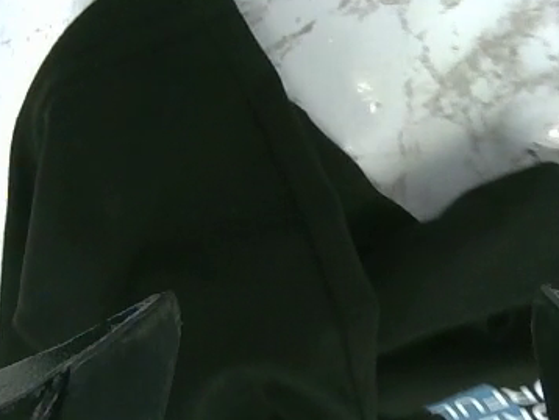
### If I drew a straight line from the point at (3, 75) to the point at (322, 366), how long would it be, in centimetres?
12.3

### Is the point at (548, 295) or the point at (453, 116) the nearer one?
point at (548, 295)

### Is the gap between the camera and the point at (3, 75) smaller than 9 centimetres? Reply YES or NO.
NO

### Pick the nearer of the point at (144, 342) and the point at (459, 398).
point at (144, 342)

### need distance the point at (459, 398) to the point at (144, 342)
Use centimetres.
14.4

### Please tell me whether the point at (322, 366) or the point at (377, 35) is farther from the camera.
point at (377, 35)

